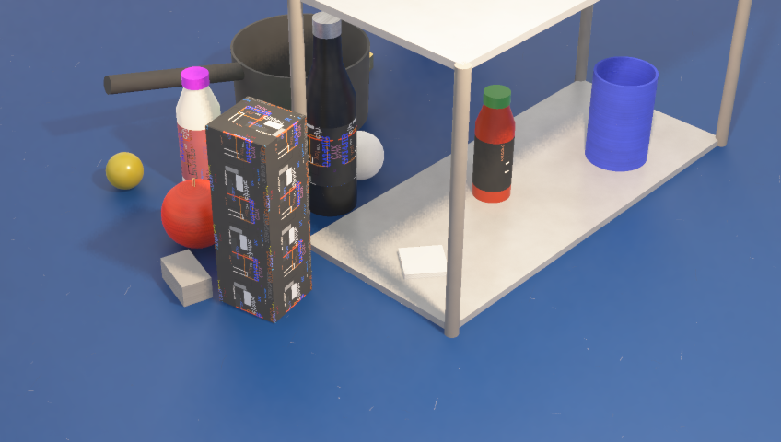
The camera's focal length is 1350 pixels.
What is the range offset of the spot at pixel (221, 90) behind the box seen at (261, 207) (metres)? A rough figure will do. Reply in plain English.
Around 0.5 meters, I think.
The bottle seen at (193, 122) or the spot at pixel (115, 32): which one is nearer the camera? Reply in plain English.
The closer one is the bottle seen at (193, 122).
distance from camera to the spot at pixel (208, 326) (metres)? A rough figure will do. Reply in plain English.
The depth is 1.3 meters.
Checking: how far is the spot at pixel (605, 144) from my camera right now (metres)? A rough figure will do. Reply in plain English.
Looks like 1.6 meters.
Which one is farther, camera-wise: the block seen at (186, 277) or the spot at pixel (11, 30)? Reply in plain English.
The spot at pixel (11, 30) sits farther back.
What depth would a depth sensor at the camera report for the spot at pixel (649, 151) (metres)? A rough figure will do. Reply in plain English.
1.6 meters, roughly.
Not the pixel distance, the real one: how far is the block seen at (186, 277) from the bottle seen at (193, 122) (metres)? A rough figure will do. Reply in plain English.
Estimated: 0.2 meters.
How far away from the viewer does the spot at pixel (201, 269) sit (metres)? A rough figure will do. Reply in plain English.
1.4 meters.
